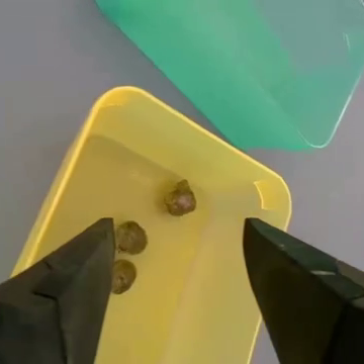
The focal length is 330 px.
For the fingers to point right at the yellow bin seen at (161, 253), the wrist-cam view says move down.
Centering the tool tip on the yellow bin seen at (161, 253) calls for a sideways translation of 3mm left.
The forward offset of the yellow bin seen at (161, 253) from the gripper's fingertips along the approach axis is 95mm.
